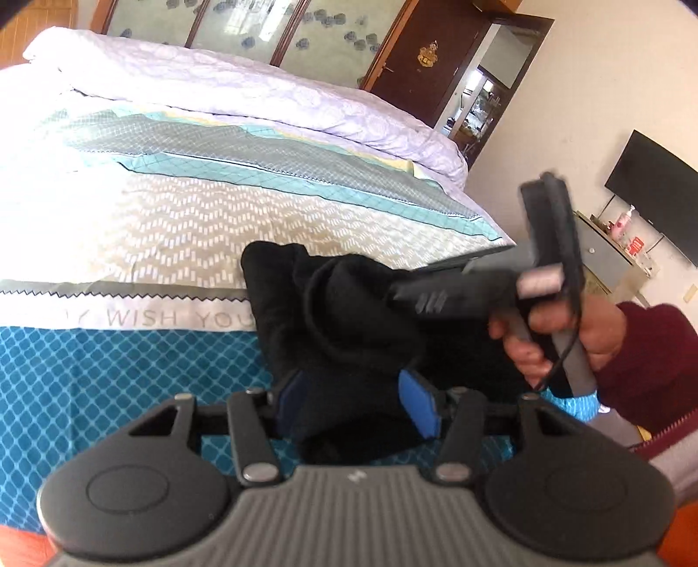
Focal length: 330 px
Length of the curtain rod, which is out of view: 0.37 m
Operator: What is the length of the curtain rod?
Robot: It is 0.37 m.
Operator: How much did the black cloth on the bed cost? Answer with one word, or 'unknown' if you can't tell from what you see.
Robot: Unknown
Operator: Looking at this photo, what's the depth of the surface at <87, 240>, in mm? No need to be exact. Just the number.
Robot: 253
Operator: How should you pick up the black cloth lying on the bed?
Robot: Pinch a raised fold of it gently and lift slowly, without catching the bed cover underneath.
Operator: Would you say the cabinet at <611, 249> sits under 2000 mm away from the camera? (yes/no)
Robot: yes
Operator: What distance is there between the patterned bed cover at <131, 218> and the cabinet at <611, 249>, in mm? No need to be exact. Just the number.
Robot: 1456
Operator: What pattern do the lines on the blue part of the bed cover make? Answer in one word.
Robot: Diamonds
